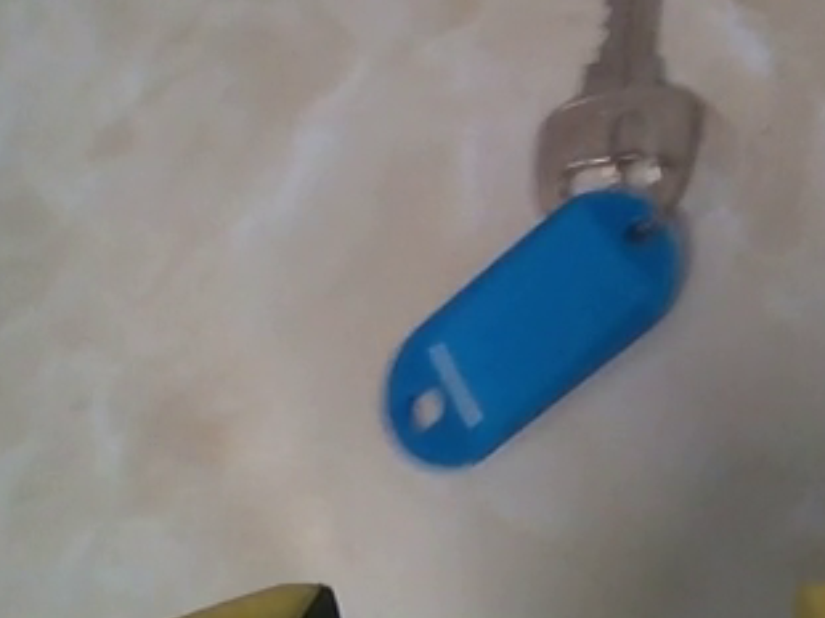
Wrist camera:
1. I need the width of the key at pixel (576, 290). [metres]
0.021 m wide.
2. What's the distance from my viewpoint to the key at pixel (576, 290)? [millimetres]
138 mm or so.
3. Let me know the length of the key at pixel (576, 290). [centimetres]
4.8 cm end to end.
